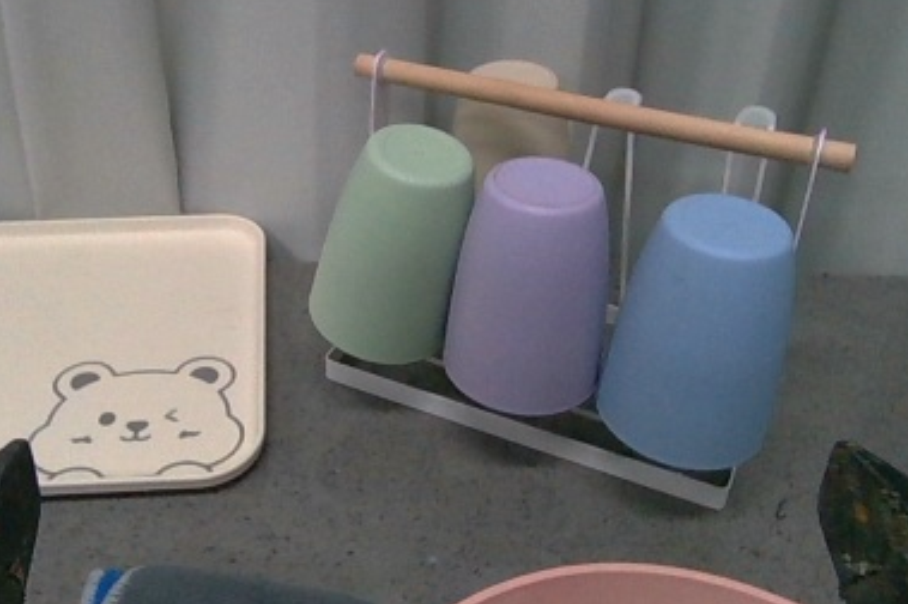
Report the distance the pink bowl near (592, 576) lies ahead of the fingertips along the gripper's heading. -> Roughly 14.5 centimetres
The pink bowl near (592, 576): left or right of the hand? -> Right
